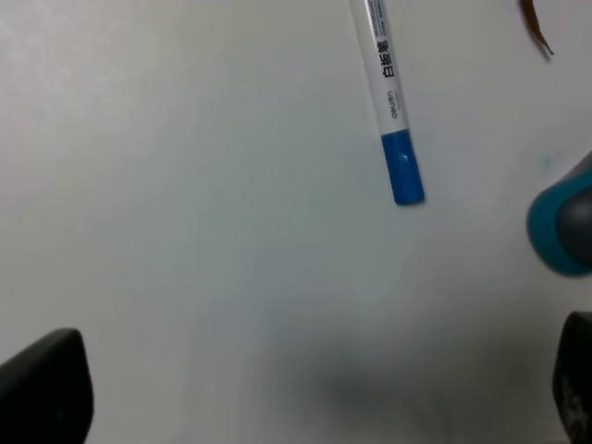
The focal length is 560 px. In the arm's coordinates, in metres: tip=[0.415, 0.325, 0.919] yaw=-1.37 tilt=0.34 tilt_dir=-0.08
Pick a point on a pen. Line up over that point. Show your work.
Pen: pixel (371, 20)
Going straight down, the gripper lands at: (273, 253)
Error right in the picture ≈ 0.051 m
Error up in the picture ≈ 0.119 m
Picture right, in the arm's axes = (cos(yaw), sin(yaw)) = (cos(-1.37), sin(-1.37)) = (0.199, -0.980)
Picture up, in the arm's axes = (-sin(yaw), cos(yaw)) = (0.980, 0.199)
Move = error right * picture right + error up * picture up = 0.051 * (0.199, -0.980) + 0.119 * (0.980, 0.199) = (0.127, -0.026) m
Target = tip + move = (0.415, 0.325) + (0.127, -0.026) = (0.542, 0.299) m
Distance to move = sqrt(0.127^2 + (-0.026)^2) = 0.130 m
Lined up before the move (within 0.02 m)? 0.130 >= 0.02, so no
